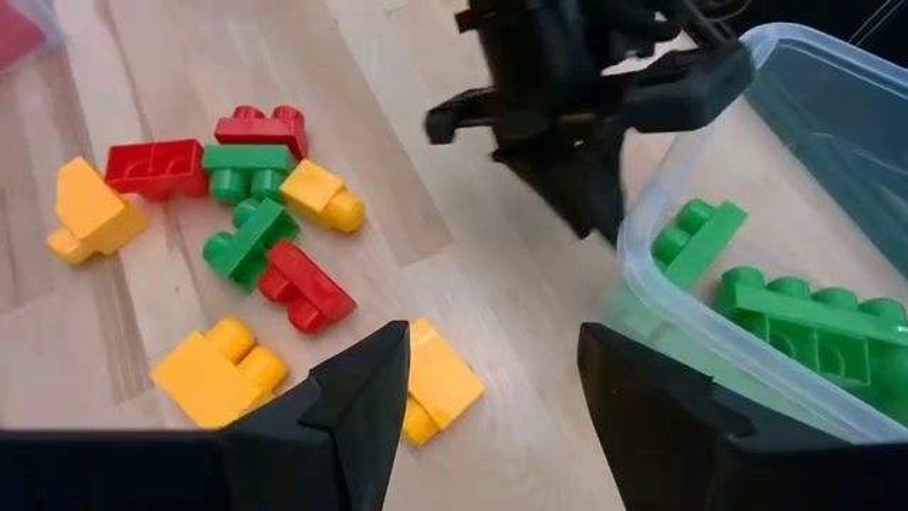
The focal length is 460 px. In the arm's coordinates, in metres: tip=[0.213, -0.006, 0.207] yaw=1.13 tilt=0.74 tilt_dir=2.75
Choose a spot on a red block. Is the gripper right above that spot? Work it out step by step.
Red block: pixel (298, 286)
Spot straight below the gripper: (485, 405)
Offset right in the image ~ -0.125 m
Offset up in the image ~ 0.075 m
Image right, in the arm's axes = (cos(yaw), sin(yaw)) = (cos(1.13), sin(1.13)) = (0.427, 0.904)
Image up, in the arm's axes = (-sin(yaw), cos(yaw)) = (-0.904, 0.427)
Move = offset right * image right + offset up * image up = -0.125 * (0.427, 0.904) + 0.075 * (-0.904, 0.427) = (-0.121, -0.081) m
Target = tip + move = (0.213, -0.006) + (-0.121, -0.081) = (0.092, -0.087) m
Distance to move = sqrt((-0.121)**2 + (-0.081)**2) = 0.146 m
Lined up (within 0.02 m)? 0.146 >= 0.02, so no
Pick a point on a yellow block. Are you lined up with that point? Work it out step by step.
Yellow block: pixel (314, 190)
Spot straight below the gripper: (485, 405)
Offset right in the image ~ -0.123 m
Offset up in the image ~ 0.148 m
Image right, in the arm's axes = (cos(yaw), sin(yaw)) = (cos(1.13), sin(1.13)) = (0.427, 0.904)
Image up, in the arm's axes = (-sin(yaw), cos(yaw)) = (-0.904, 0.427)
Move = offset right * image right + offset up * image up = -0.123 * (0.427, 0.904) + 0.148 * (-0.904, 0.427) = (-0.186, -0.048) m
Target = tip + move = (0.213, -0.006) + (-0.186, -0.048) = (0.027, -0.054) m
Distance to move = sqrt((-0.186)**2 + (-0.048)**2) = 0.192 m
Lined up (within 0.02 m)? 0.192 >= 0.02, so no
